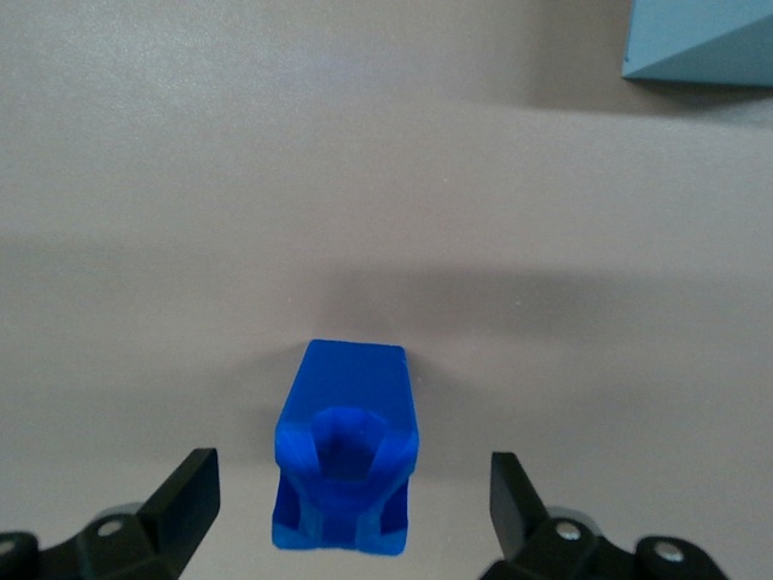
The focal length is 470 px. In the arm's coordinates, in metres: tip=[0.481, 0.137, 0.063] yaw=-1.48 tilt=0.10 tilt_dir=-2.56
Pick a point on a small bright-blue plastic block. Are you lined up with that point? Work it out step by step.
Small bright-blue plastic block: pixel (347, 431)
Where the gripper would land: (362, 450)
Offset right in the image ≈ -0.005 m
Offset up in the image ≈ 0.005 m
Image right, in the arm's axes = (cos(yaw), sin(yaw)) = (cos(-1.48), sin(-1.48)) = (0.091, -0.996)
Image up, in the arm's axes = (-sin(yaw), cos(yaw)) = (0.996, 0.091)
Move = offset right × image right + offset up × image up = -0.005 × (0.091, -0.996) + 0.005 × (0.996, 0.091) = (0.005, 0.005) m
New position = tip + move = (0.481, 0.137) + (0.005, 0.005) = (0.486, 0.142) m
Distance to move = √(0.005² + 0.005²) = 0.007 m
Lined up (within 0.02 m)? 0.007 < 0.02, so yes
